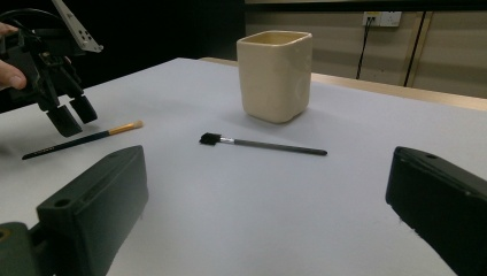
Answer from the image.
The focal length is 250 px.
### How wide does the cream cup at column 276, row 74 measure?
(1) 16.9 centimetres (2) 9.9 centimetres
(2) 9.9 centimetres

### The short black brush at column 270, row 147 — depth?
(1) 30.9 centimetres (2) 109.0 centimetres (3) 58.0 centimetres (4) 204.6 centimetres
(1) 30.9 centimetres

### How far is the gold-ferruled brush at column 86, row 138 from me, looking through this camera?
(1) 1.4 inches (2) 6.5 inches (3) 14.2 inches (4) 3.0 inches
(3) 14.2 inches

